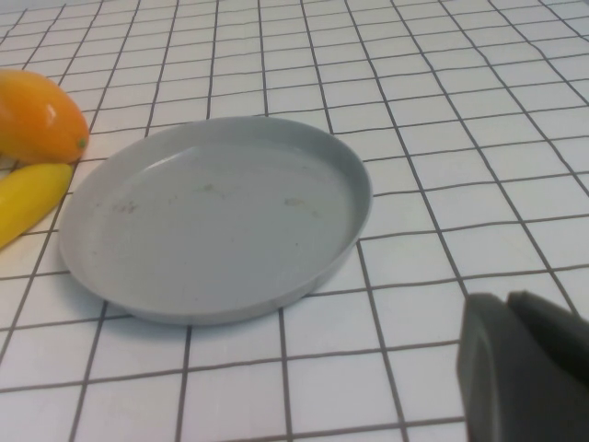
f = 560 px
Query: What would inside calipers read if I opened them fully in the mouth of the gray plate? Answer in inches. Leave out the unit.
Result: 7
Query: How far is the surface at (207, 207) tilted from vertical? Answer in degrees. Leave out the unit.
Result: 90
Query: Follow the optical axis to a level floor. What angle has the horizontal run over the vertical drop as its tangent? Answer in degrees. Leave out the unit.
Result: 49
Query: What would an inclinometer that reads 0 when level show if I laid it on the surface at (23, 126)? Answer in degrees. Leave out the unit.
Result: 60
